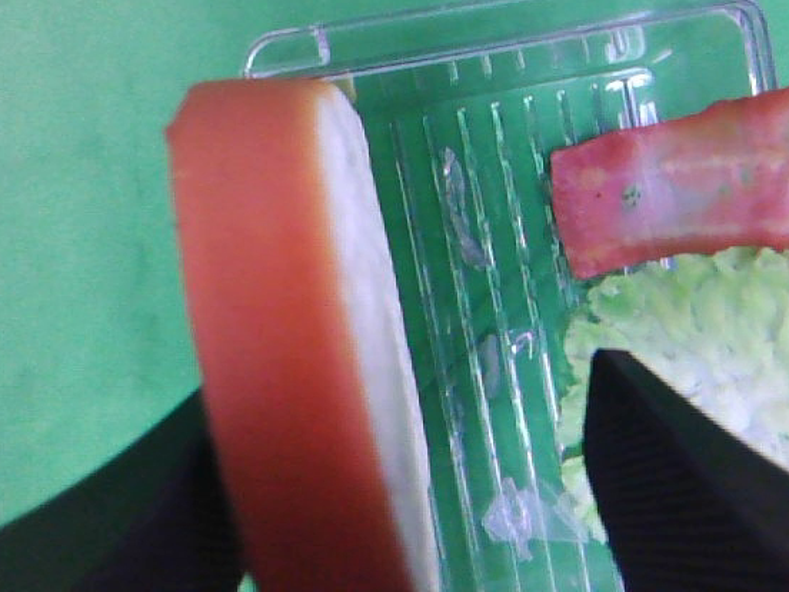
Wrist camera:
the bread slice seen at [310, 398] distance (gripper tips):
5 centimeters
